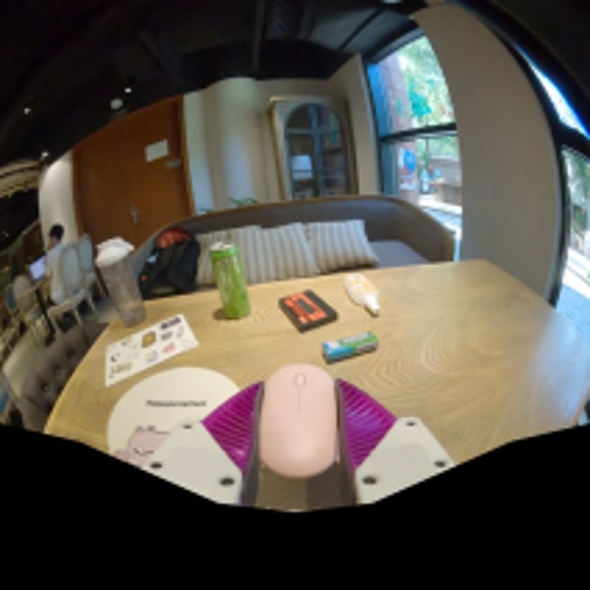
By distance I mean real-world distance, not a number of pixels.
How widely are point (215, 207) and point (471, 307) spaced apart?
283.4cm

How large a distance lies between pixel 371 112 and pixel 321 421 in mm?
2617

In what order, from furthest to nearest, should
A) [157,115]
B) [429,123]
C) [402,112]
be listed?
[157,115], [402,112], [429,123]

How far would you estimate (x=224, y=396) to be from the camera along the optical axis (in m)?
0.31

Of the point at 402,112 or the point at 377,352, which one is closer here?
the point at 377,352

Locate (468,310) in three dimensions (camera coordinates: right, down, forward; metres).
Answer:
(0.360, 0.033, 0.408)

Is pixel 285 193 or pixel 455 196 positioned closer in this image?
pixel 455 196

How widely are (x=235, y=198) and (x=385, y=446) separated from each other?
2.85 m

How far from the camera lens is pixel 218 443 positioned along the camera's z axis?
0.08 m

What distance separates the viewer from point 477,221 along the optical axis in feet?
3.29

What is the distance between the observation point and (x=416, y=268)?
0.62m

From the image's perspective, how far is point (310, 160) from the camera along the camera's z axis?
2303mm

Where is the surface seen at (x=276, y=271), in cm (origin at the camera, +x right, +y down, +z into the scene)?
(-8.8, -11.6, 118.6)

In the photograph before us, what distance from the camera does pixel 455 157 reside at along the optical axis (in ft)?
3.91

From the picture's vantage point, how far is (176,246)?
1398 millimetres

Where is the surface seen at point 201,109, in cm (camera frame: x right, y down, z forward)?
(-113.7, -224.2, 213.2)

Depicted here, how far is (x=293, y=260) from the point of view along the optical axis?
3.966 ft

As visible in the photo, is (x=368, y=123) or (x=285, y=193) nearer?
(x=368, y=123)

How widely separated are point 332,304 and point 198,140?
286.3cm

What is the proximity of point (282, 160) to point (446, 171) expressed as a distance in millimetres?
1627

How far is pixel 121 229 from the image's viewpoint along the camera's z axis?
2575 mm

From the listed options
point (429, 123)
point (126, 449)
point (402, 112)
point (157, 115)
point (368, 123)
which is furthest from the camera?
point (157, 115)

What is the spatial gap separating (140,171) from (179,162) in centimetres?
56.4
